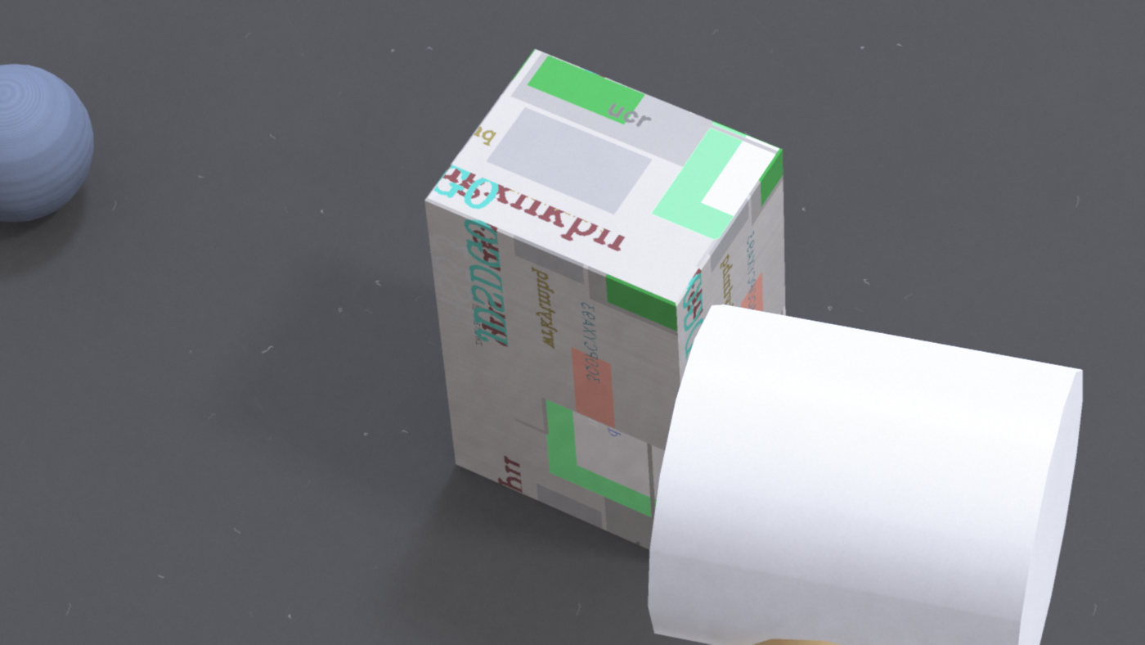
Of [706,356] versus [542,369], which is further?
[542,369]

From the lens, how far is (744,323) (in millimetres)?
931

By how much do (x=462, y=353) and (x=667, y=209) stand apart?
106 mm

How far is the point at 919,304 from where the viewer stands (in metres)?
1.64

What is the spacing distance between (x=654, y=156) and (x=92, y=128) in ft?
0.87

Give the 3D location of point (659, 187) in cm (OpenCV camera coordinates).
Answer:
(2.8, -4.3, 148.9)

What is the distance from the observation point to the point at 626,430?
1.53 meters

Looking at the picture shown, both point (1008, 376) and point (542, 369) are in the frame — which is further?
point (542, 369)

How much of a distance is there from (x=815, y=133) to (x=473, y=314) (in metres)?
0.21

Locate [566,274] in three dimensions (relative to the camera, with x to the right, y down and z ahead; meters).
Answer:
(-0.002, -0.015, 1.481)

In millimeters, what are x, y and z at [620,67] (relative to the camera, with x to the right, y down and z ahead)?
(18, -94, 1714)

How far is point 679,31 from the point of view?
1.72m

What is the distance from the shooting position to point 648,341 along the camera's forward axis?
4.873 ft

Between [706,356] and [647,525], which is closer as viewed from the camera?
[706,356]

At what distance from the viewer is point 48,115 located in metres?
1.65

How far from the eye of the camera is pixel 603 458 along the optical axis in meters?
1.55

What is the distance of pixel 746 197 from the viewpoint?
1.49m

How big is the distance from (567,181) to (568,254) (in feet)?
0.10

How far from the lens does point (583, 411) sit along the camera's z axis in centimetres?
153.9

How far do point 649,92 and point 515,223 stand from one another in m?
0.23

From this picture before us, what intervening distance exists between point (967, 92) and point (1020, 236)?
0.07 meters
